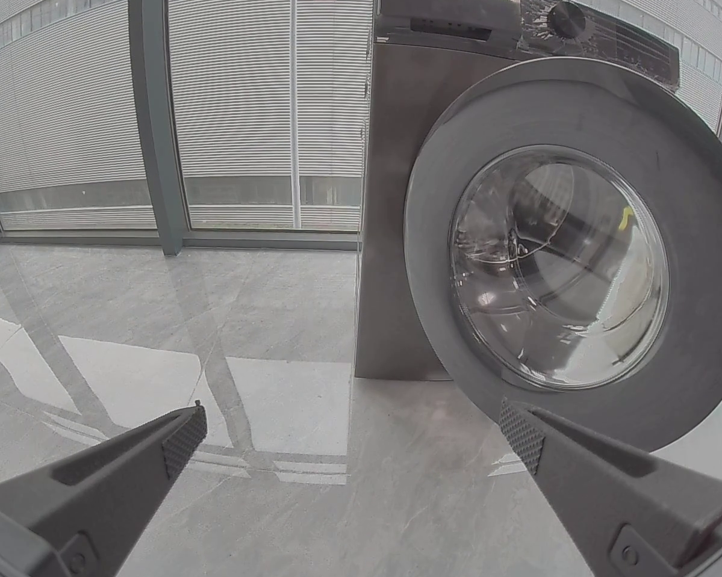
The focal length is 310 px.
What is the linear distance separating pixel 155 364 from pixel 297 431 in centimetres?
44.2

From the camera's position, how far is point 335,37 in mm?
903

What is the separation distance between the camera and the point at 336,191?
49.24 inches

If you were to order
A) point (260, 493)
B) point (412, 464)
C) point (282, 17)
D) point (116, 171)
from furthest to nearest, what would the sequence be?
point (116, 171) → point (282, 17) → point (412, 464) → point (260, 493)

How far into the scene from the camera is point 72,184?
112.5 centimetres

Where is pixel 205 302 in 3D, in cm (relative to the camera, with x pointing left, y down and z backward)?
(52.1, 5.7, -98.9)

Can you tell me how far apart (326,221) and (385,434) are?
92.3cm

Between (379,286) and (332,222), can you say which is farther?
(332,222)

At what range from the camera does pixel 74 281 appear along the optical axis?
3.284 ft

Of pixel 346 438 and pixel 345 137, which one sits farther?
pixel 345 137

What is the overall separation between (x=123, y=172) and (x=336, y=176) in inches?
38.25

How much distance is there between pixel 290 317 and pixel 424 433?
0.519 metres

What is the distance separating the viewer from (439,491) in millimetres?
560

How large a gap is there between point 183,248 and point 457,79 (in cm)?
131.1

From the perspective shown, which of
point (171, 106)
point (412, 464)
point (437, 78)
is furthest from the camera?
point (171, 106)

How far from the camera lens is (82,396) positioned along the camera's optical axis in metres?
0.623

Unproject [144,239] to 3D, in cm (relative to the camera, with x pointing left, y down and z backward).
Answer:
(100.5, -21.0, -125.8)

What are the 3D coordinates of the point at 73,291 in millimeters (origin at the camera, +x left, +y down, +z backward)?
(1121, 43, -953)

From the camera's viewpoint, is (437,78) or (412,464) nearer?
(437,78)

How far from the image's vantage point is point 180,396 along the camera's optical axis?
688mm

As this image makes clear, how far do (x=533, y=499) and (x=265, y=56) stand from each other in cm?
151.1

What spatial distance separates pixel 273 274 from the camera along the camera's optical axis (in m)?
1.163

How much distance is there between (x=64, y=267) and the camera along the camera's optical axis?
1.072 meters
